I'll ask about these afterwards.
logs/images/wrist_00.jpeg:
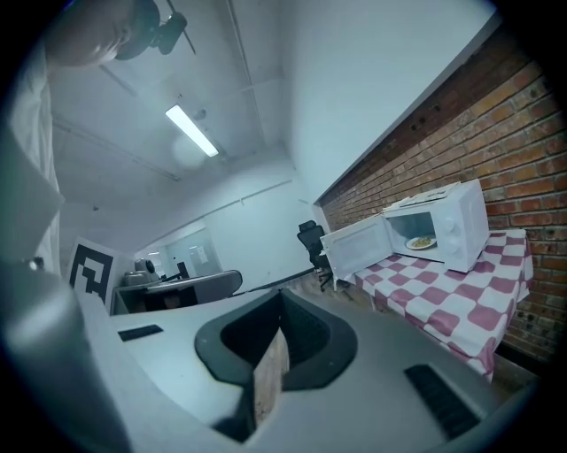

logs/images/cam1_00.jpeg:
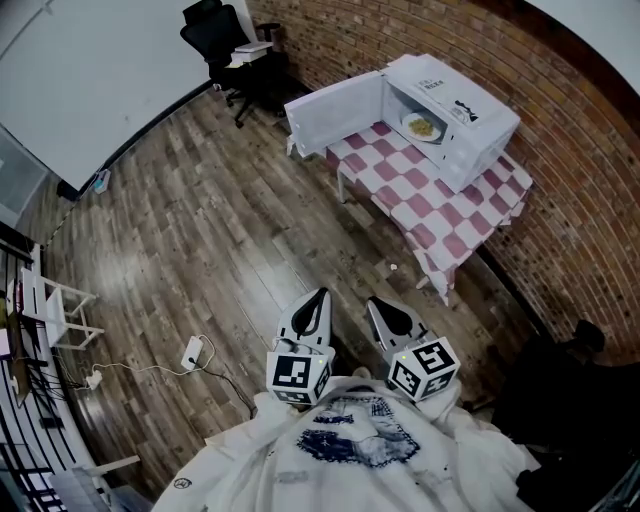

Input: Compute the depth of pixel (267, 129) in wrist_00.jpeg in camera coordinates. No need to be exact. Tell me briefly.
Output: Depth: 8 feet.
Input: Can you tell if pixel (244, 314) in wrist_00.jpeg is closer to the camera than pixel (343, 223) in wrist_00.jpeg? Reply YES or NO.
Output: YES
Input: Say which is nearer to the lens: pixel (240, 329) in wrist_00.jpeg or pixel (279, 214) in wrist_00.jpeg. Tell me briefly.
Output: Pixel (240, 329) in wrist_00.jpeg, I think.
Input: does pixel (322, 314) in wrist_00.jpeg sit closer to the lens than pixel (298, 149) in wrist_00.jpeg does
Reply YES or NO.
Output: YES
